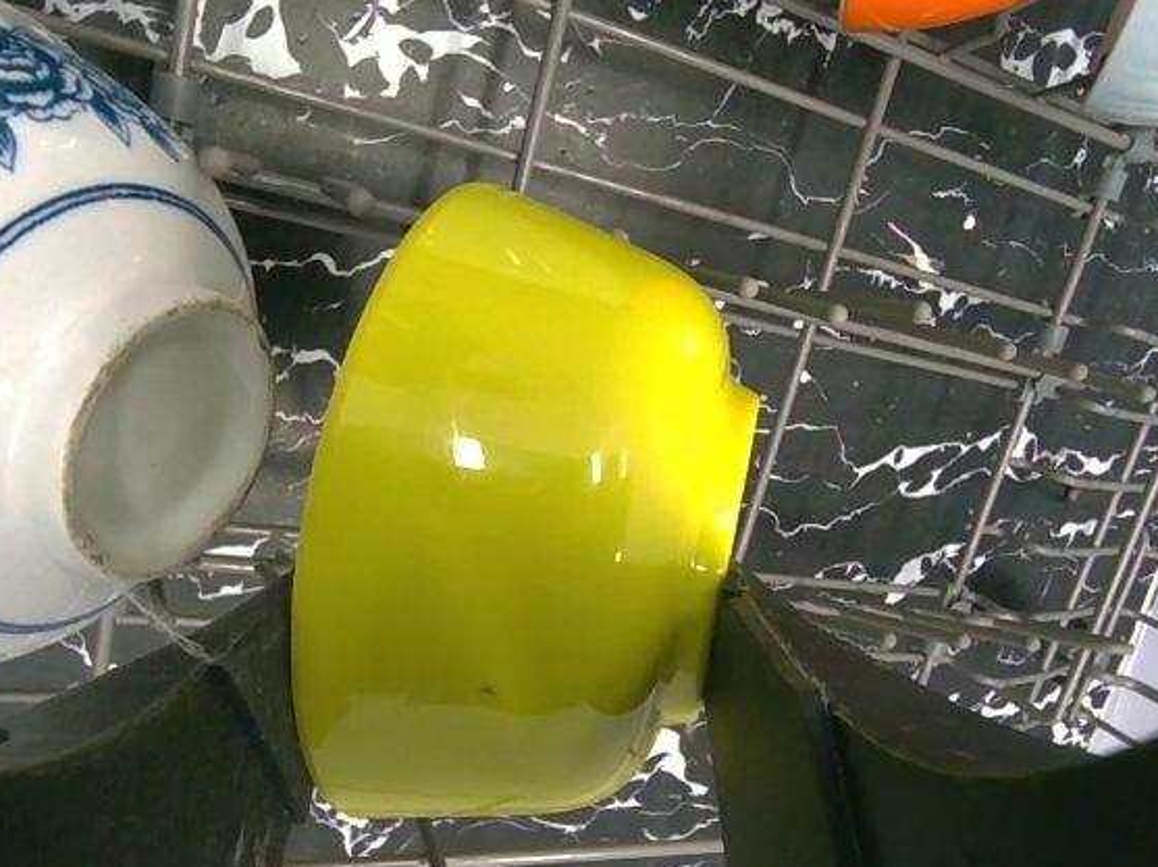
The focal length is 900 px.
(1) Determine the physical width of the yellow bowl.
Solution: 5.8cm
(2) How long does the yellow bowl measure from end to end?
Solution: 8.9cm
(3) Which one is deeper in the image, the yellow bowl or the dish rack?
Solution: The dish rack
